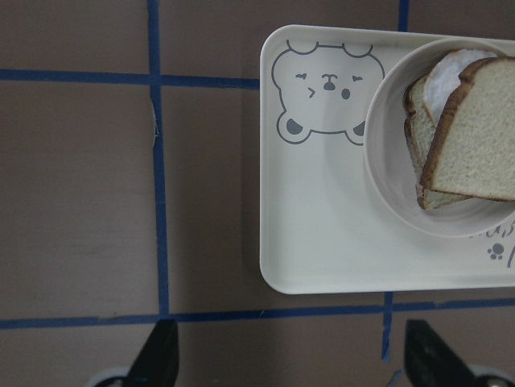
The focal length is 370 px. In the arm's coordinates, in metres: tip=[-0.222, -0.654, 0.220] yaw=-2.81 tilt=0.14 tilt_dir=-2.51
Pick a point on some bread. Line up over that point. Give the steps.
Bread: at (469, 161)
Going straight down, the gripper lands at: (243, 236)
Offset right in the image ≈ 0.213 m
Offset up in the image ≈ 0.072 m
Image right, in the arm's axes = (cos(yaw), sin(yaw)) = (cos(-2.81), sin(-2.81)) = (-0.946, -0.326)
Image up, in the arm's axes = (-sin(yaw), cos(yaw)) = (0.326, -0.946)
Move = offset right * image right + offset up * image up = 0.213 * (-0.946, -0.326) + 0.072 * (0.326, -0.946) = (-0.178, -0.138) m
New position = tip + move = (-0.222, -0.654) + (-0.178, -0.138) = (-0.400, -0.792) m
Length of the move = sqrt((-0.178)^2 + (-0.138)^2) = 0.225 m
Already lined up (within 0.02 m)? 0.225 >= 0.02, so no
